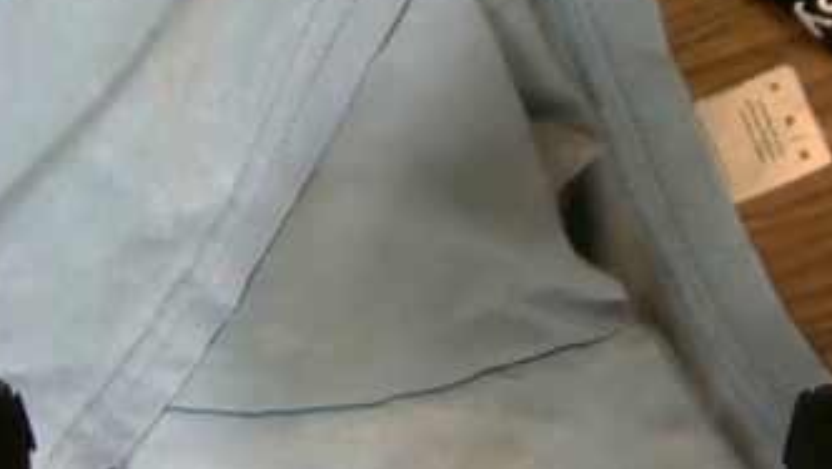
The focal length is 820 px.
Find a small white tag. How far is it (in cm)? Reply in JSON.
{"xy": [760, 129], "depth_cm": 19.2}
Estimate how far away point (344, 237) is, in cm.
20.2
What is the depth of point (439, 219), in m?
0.199
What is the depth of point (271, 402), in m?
0.214
